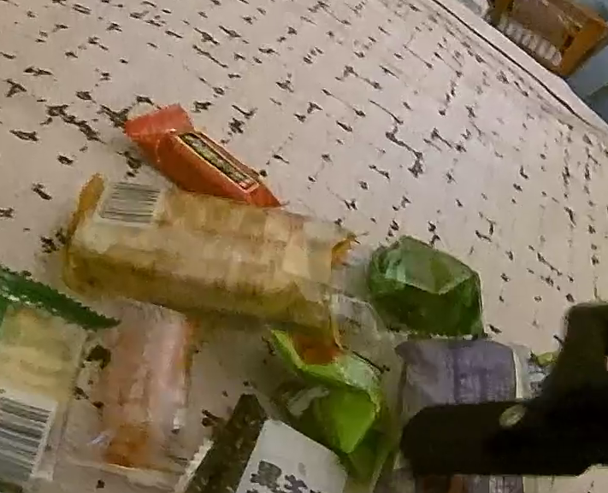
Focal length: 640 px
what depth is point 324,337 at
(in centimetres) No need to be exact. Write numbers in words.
nineteen centimetres

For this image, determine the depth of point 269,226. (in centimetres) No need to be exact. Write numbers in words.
twenty centimetres

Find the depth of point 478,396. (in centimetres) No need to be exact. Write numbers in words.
eighteen centimetres

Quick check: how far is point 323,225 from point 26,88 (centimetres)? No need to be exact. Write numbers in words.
fourteen centimetres

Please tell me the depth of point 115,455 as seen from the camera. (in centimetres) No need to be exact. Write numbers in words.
sixteen centimetres

